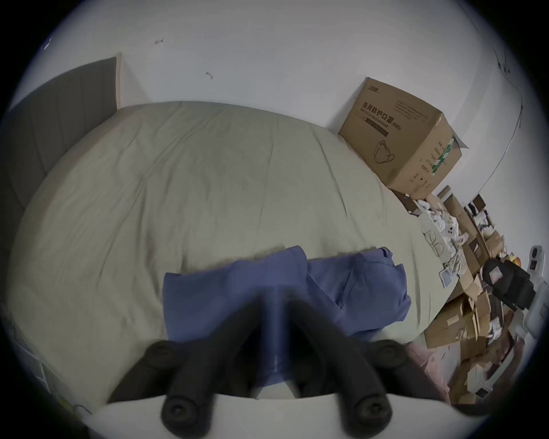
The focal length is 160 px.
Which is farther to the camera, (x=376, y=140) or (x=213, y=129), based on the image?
(x=376, y=140)

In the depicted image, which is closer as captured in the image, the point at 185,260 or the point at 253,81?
the point at 185,260

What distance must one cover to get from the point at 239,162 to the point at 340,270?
0.345m

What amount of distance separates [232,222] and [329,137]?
2.757ft

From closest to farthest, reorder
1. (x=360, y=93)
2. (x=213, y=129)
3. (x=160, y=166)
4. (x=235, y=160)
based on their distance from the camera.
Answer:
(x=160, y=166)
(x=235, y=160)
(x=213, y=129)
(x=360, y=93)

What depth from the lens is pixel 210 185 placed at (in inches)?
12.61

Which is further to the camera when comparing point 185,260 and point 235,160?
point 235,160

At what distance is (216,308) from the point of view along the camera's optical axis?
0.167m

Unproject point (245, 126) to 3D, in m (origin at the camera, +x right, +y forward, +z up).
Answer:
(-0.117, 0.576, 0.378)

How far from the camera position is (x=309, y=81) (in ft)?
2.385

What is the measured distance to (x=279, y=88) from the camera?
74.8 centimetres

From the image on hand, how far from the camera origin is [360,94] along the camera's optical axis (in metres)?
0.777

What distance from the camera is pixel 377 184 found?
637mm

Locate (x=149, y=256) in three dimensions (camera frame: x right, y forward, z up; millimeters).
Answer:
(-189, 194, -55)

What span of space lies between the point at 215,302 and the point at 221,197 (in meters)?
0.204

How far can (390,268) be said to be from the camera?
0.894 feet

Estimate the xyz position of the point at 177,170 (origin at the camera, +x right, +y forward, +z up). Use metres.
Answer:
(-0.223, 0.318, 0.114)

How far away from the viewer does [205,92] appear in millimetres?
676

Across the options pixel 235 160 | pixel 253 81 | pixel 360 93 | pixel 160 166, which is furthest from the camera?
pixel 360 93

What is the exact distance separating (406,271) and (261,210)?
43.5cm

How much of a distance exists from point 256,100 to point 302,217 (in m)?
0.845

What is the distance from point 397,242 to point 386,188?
1.211 ft

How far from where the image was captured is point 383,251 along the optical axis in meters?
0.315
